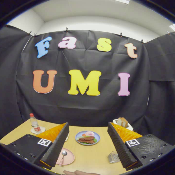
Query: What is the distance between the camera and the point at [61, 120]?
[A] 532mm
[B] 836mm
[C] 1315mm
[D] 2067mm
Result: [B]
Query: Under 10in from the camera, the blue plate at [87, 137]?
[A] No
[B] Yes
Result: [A]
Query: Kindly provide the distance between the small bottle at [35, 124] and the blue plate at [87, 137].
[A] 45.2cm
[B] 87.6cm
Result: [A]
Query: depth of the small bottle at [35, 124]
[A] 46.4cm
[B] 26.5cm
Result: [A]
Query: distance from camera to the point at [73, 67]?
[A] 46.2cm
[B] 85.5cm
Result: [B]
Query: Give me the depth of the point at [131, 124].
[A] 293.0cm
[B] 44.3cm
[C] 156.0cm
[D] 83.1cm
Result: [D]
